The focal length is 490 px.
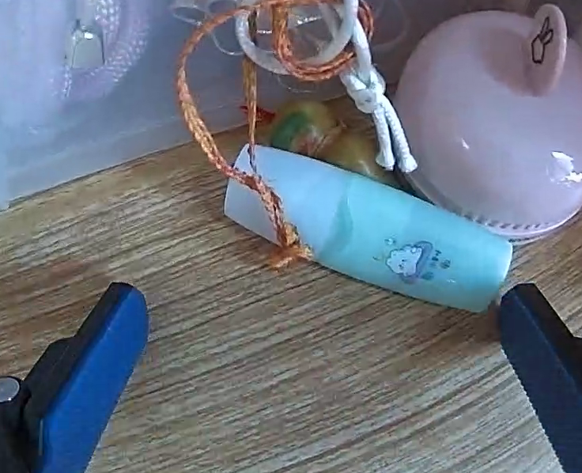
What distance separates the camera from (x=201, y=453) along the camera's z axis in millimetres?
110

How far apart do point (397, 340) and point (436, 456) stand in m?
0.032

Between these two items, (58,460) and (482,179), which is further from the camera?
(482,179)

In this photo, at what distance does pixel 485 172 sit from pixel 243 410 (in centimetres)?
8.0

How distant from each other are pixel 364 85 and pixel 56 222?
9.9 cm

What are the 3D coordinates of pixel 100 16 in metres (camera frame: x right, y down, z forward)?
(-0.038, -0.042, 0.084)

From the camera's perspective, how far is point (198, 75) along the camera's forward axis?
113 millimetres

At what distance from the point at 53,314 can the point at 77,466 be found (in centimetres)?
5.8

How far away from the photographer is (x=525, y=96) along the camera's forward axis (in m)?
0.095

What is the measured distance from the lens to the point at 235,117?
13.6cm

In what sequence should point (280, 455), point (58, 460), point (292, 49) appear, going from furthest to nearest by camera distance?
point (280, 455) → point (292, 49) → point (58, 460)

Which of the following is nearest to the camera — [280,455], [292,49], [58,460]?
[58,460]

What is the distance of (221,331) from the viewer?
0.398 ft

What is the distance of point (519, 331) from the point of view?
3.92 inches

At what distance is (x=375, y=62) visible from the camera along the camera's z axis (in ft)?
0.434

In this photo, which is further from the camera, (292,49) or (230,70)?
(230,70)

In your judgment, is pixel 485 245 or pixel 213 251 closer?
pixel 485 245

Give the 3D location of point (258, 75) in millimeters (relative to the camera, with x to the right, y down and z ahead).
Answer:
(-9, -42, 122)

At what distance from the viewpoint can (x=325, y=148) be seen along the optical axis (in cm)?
12.5

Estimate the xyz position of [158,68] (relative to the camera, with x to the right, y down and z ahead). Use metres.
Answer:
(-0.031, -0.038, 0.105)

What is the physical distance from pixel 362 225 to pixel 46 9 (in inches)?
3.22

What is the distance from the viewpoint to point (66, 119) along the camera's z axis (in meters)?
0.110

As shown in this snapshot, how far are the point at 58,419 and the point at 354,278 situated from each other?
79 millimetres
